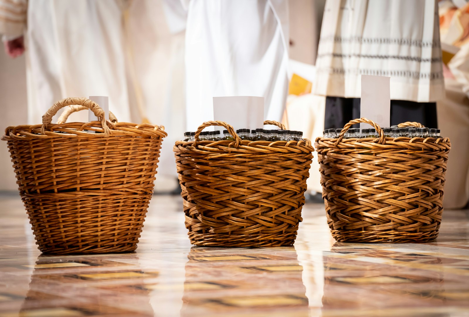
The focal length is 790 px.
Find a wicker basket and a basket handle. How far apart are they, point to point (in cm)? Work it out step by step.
Wicker basket: pixel (242, 188), depth ≈ 226.7 cm
Basket handle: pixel (79, 102), depth ≈ 221.9 cm
Difference in the image plane ≈ 51.8 cm
Depth difference = 226.7 − 221.9 = 4.8 cm
Straight-line distance = √(difference in the image plane² + depth difference²) = √(51.8² + 4.8²) = 52.0 cm
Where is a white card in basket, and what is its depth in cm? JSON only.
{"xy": [375, 100], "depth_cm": 250.2}
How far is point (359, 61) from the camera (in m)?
3.410
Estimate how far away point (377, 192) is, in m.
2.358
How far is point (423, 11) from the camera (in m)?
3.292
